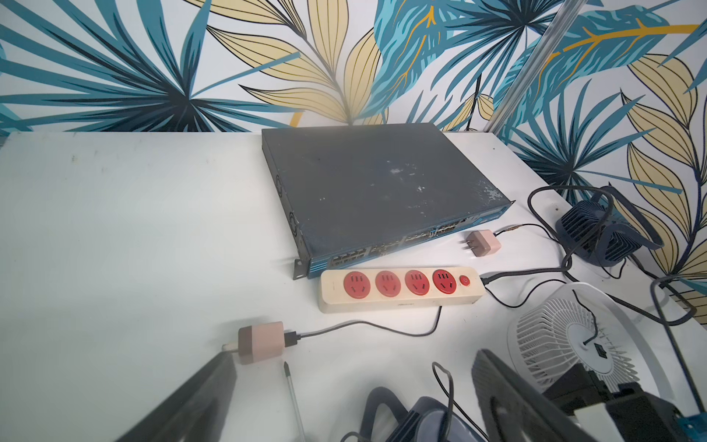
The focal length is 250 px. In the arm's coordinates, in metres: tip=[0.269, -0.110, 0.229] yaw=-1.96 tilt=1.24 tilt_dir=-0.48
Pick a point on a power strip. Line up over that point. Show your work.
Power strip: at (366, 289)
Going straight down, the gripper lands at: (297, 428)
Offset right in the image ≈ 0.069 m
Offset up in the image ≈ 0.135 m
Image right, in the arm's axes = (cos(yaw), sin(yaw)) = (cos(-1.96), sin(-1.96)) = (-0.379, -0.925)
Image up, in the arm's axes = (-sin(yaw), cos(yaw)) = (0.925, -0.379)
Move = offset right · image right + offset up · image up = 0.069 · (-0.379, -0.925) + 0.135 · (0.925, -0.379) = (0.099, -0.115) m
New position = tip + move = (0.269, -0.110) + (0.099, -0.115) = (0.368, -0.225) m
Distance to move = √(0.099² + (-0.115)²) = 0.152 m
Lined up already (within 0.02 m)? 0.152 ≥ 0.02, so no
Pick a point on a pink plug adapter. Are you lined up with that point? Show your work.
Pink plug adapter: at (484, 244)
Going straight down, the gripper lands at: (297, 428)
Offset right in the image ≈ 0.293 m
Offset up in the image ≈ 0.245 m
Image right, in the arm's axes = (cos(yaw), sin(yaw)) = (cos(-1.96), sin(-1.96)) = (-0.379, -0.925)
Image up, in the arm's axes = (-sin(yaw), cos(yaw)) = (0.925, -0.379)
Move = offset right · image right + offset up · image up = 0.293 · (-0.379, -0.925) + 0.245 · (0.925, -0.379) = (0.116, -0.364) m
New position = tip + move = (0.269, -0.110) + (0.116, -0.364) = (0.385, -0.474) m
Distance to move = √(0.116² + (-0.364)²) = 0.382 m
Lined up (within 0.02 m)? 0.382 ≥ 0.02, so no
